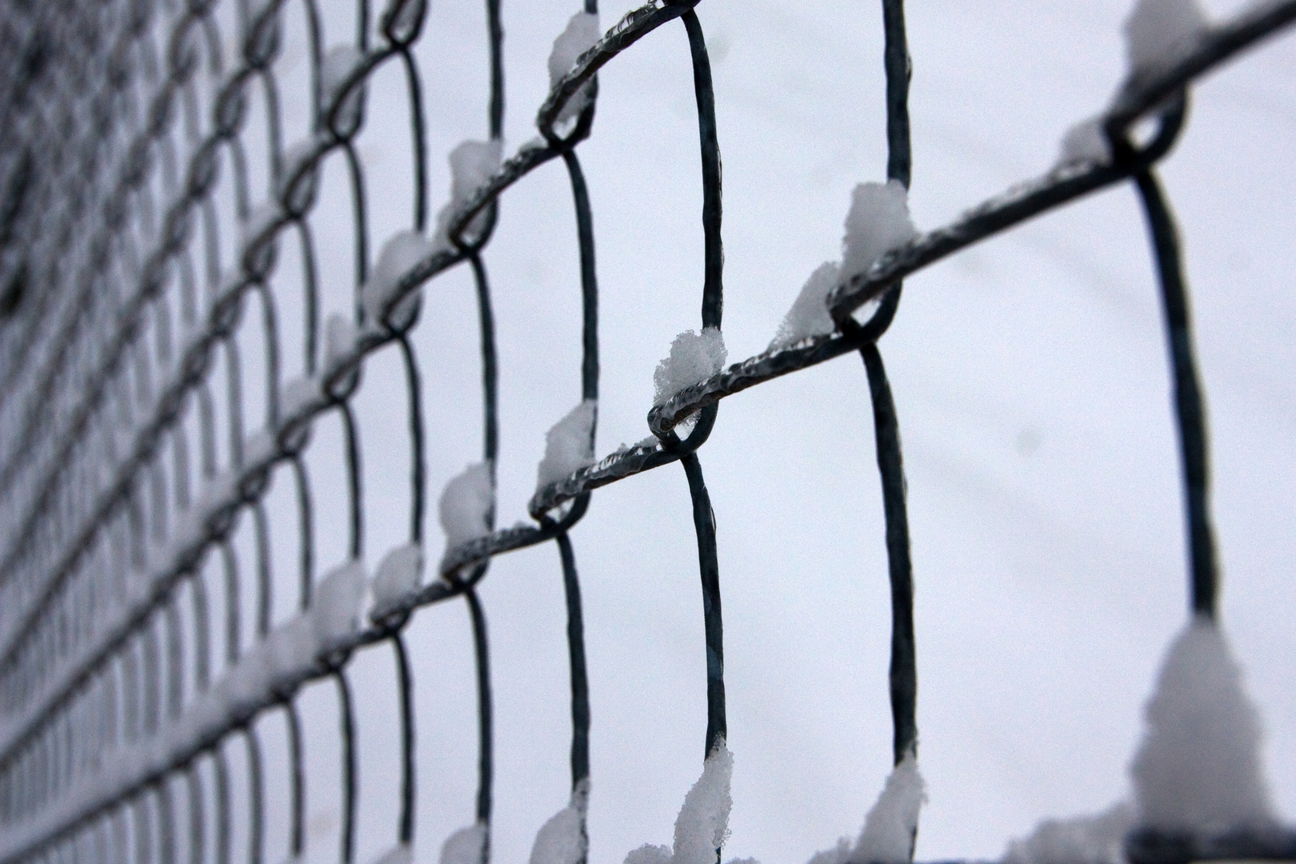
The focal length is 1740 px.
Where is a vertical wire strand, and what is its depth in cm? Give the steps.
Pixel: (1182, 394)
Opposite edges: (1151, 173), (1214, 615)
Size in the image = √((1214 − 1151)² + (615 − 173)²) = 446 px
True size ≈ 5.2 cm
Depth = focal length × true size / size in the image = 1740 × 5.2 / 446 = 20.3 cm
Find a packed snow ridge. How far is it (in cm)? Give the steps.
Pixel: (858, 255)
Opposite edges: (778, 349), (903, 184)
Size in the image = √((903 − 778)² + (349 − 184)²) = 207 px
True size ≈ 3.1 cm
Depth = focal length × true size / size in the image = 1740 × 3.1 / 207 = 26.1 cm
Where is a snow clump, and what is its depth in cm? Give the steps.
Pixel: (1200, 740)
Opposite edges: (1200, 615), (1200, 828)
Size in the image = 828 − 615 = 213 px
True size ≈ 2.4 cm
Depth = focal length × true size / size in the image = 1740 × 2.4 / 213 = 19.6 cm
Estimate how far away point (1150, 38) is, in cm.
20.8
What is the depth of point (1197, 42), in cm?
19.9
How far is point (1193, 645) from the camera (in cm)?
19.9
